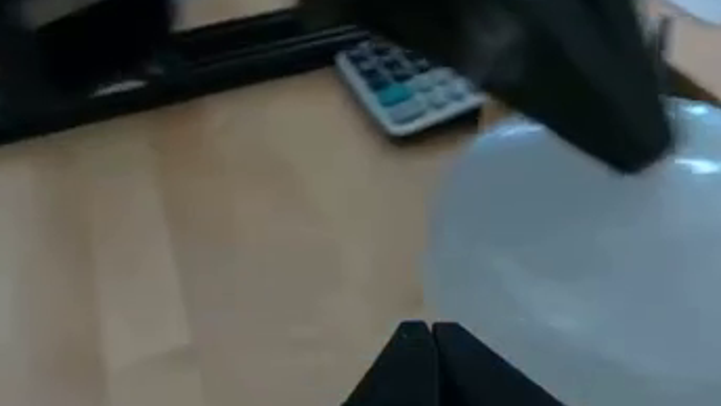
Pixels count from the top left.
Operator: ok so the surface at <304, 400> and the surface at <49, 151>, which one is further away from the camera in this shot
Robot: The surface at <49, 151>
Operator: ok so the surface at <221, 329> and the surface at <508, 306>, which one is further away from the camera in this shot
Robot: The surface at <221, 329>
Operator: ok so the surface at <126, 373> and the surface at <187, 34>, which one is further away from the camera in this shot
Robot: The surface at <187, 34>
Operator: Judge whether the surface at <382, 218> lies more than 200 millimetres away from the camera. Write 1 for yes and 0 for no.
Robot: 1
